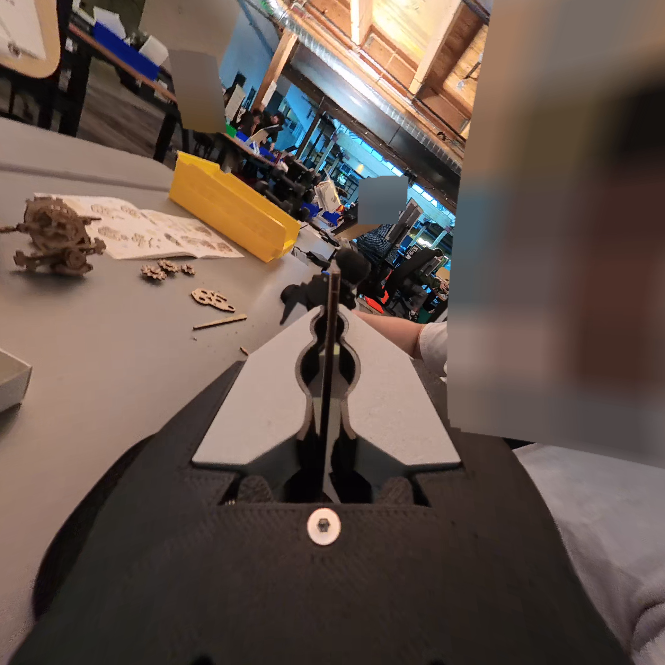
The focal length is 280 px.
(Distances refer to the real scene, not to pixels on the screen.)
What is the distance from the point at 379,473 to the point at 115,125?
5.13 meters

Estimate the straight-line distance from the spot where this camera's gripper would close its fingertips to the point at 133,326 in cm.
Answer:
25.0

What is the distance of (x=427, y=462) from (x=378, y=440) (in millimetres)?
12

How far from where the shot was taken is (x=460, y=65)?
4.17 m

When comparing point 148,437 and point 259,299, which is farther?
point 259,299

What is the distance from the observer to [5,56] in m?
0.30

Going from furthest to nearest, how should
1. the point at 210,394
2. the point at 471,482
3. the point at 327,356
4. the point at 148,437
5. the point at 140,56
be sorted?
the point at 140,56
the point at 148,437
the point at 327,356
the point at 210,394
the point at 471,482

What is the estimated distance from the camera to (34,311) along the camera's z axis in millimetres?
239

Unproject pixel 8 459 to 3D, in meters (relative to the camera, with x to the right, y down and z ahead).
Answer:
(-0.186, 0.073, 0.161)

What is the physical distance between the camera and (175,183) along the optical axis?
63.3 centimetres

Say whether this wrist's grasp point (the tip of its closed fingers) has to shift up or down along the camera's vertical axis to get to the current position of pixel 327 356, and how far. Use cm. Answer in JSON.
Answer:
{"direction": "down", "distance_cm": 2.5}

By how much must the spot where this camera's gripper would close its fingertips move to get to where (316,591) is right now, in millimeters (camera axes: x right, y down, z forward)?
(-2, 54, -110)

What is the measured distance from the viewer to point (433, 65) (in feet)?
14.76

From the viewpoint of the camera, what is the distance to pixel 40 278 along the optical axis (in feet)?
0.88

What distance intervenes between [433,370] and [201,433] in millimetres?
481

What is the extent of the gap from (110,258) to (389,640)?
45.2 cm

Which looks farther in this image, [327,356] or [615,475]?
[615,475]

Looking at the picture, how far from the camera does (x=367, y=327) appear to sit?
0.370ft

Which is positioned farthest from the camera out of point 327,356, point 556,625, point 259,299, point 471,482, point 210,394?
point 259,299

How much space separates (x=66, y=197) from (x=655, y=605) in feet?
2.41

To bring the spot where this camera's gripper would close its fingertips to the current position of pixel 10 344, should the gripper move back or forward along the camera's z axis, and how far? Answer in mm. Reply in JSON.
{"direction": "forward", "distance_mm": 56}

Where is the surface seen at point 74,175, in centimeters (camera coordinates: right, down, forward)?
(-43.4, -26.5, 46.9)

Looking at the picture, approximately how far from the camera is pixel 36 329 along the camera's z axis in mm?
228

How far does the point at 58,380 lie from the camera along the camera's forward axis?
0.21 metres

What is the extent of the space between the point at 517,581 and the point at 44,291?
377mm

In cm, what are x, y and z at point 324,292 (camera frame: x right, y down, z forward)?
(-1.2, -5.6, 39.0)

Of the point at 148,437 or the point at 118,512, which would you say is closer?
the point at 118,512
